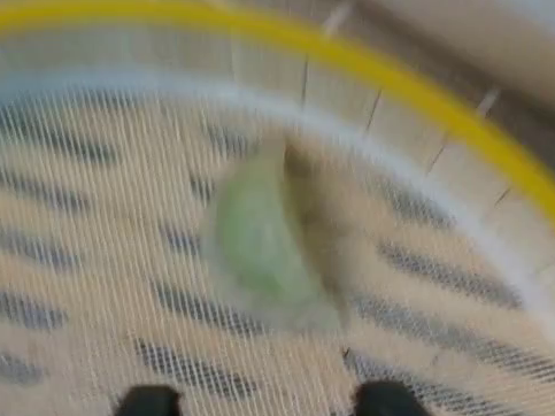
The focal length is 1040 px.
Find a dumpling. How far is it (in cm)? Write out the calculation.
Location: (261, 241)
Opposite edges: (237, 168), (289, 329)
Span in pixels = √((289 − 237)² + (329 − 168)²) = 169 px
True span ≈ 4.4 cm
Distance = focal length × true span / span in pixels = 1040 × 4.4 / 169 = 27.1 cm
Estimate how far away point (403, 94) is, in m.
0.246
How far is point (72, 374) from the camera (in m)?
0.267
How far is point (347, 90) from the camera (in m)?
0.251
